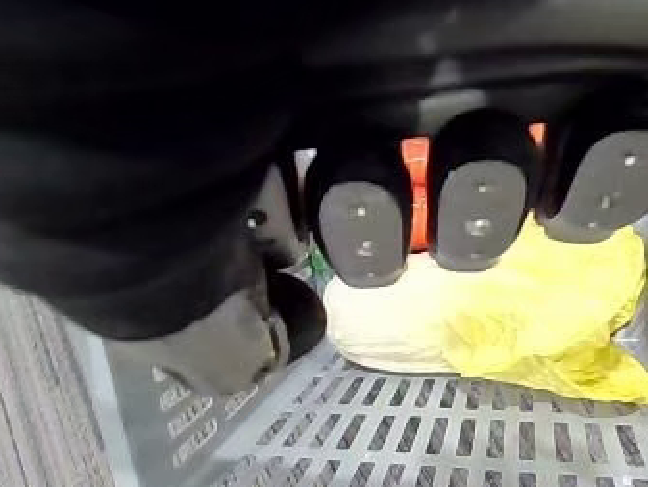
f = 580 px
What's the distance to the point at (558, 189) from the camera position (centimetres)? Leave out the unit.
9.2
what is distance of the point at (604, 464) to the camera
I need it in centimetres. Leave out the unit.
25.9
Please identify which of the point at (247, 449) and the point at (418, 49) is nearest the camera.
point at (418, 49)
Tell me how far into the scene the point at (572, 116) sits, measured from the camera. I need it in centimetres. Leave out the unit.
8.5
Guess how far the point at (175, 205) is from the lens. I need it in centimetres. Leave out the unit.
6.8
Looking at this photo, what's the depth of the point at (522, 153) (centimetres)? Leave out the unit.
8.6
